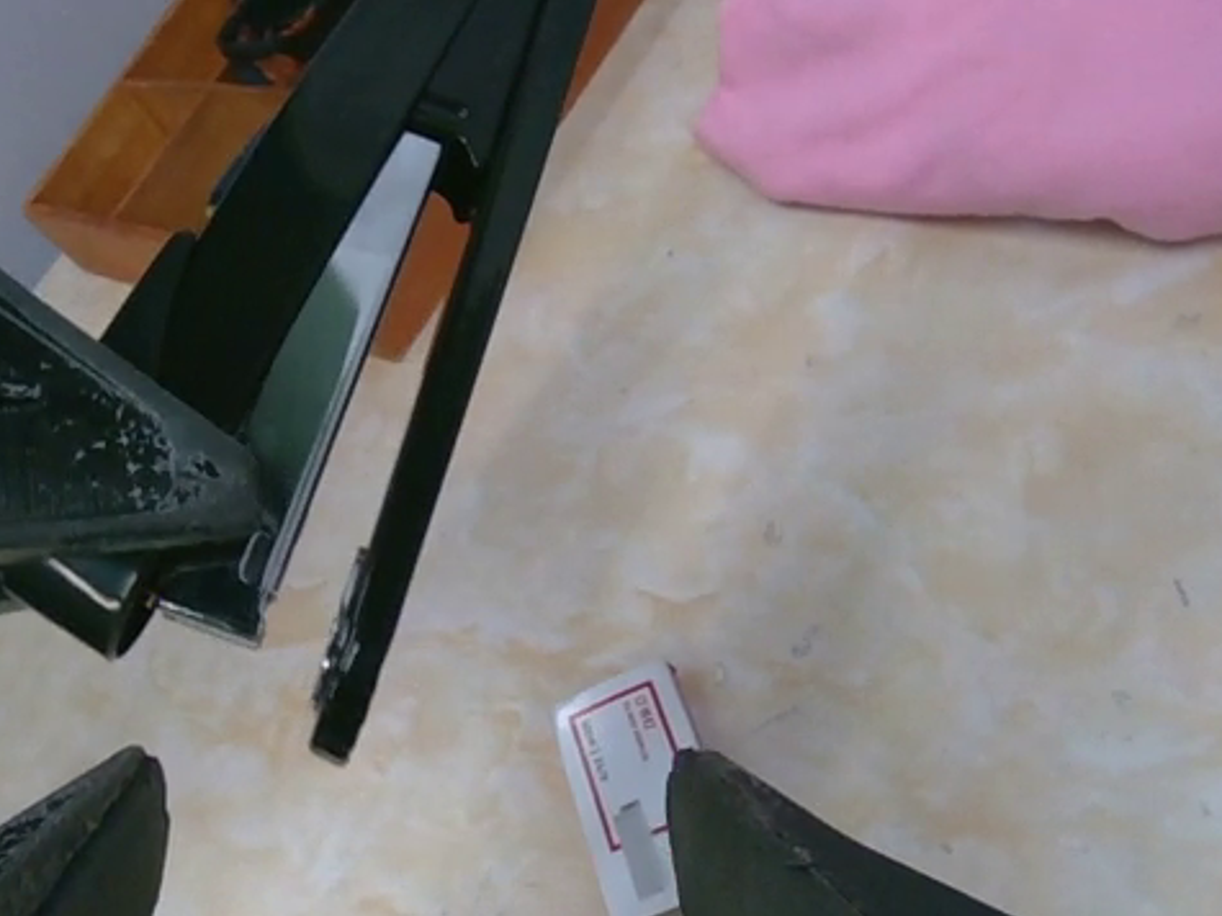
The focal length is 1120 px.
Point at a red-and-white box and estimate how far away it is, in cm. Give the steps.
Position in the image: (623, 724)
Edge pixels: (609, 684), (676, 905)
Apparent size = sqrt((676 - 609)^2 + (905 - 684)^2) = 231 px
Actual size ≈ 6.5 cm
Depth = focal length * actual size / apparent size = 1120 * 6.5 / 231 = 31.5 cm
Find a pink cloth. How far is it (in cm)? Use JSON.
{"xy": [1176, 111], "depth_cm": 28.8}
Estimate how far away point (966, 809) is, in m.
0.274
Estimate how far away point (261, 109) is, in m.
0.504
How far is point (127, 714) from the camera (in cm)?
43.5
